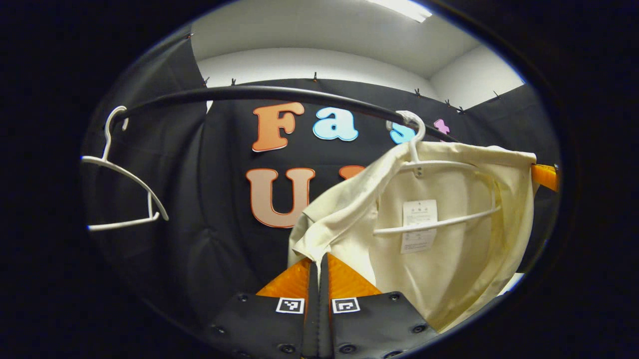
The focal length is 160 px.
Input: Range to the cream garment at (439, 249) (centimeters)? Just the number.
Output: 16.6
Input: Range to the spot at pixel (236, 120) (centimeters)? Just the number.
Output: 75.9
Input: Range to the black rail at (279, 93) (centimeters)? Just the number.
Output: 15.4
